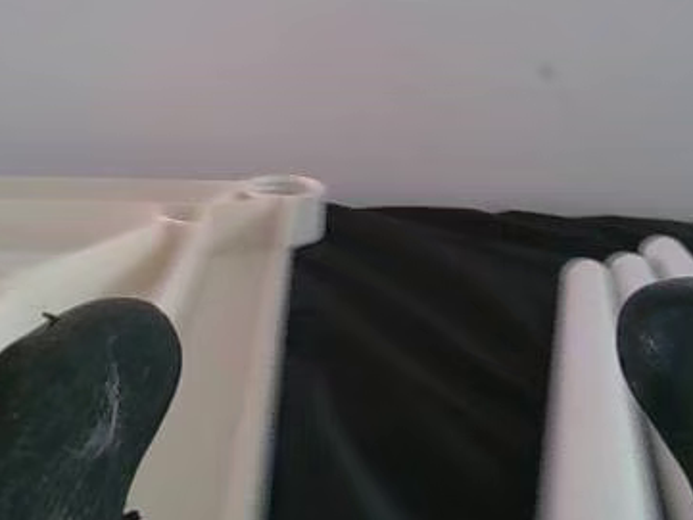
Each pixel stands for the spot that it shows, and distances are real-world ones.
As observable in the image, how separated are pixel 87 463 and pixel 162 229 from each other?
38.8 cm

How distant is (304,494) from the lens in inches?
10.02

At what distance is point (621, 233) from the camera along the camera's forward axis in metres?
0.535

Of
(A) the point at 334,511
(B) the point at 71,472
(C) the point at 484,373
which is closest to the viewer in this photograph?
(B) the point at 71,472

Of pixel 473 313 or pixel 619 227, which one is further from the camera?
pixel 619 227

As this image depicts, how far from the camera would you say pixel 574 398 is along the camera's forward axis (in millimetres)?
290

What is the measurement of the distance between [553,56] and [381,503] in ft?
1.329

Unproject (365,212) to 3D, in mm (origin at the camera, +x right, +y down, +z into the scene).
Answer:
(13, -34, 551)

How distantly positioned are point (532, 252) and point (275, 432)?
0.262 meters

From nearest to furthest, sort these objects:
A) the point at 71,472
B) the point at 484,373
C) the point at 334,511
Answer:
the point at 71,472 → the point at 334,511 → the point at 484,373

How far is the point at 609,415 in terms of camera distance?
0.906 feet

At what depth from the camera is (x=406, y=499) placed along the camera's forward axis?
0.255m

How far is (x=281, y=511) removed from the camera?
245 millimetres

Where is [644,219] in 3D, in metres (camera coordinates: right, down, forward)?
(0.216, -0.030, 0.571)

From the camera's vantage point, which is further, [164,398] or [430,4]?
[430,4]

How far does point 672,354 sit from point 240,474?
17.1 centimetres

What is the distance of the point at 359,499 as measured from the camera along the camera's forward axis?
254 millimetres

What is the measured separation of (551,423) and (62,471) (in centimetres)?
23.8

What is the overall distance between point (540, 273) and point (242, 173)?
24.7 cm

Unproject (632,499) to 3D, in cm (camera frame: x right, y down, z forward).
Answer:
(8.3, 7.0, 23.0)

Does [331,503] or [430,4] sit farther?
[430,4]

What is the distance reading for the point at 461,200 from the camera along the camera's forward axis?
59.4 cm

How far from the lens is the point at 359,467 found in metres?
0.271
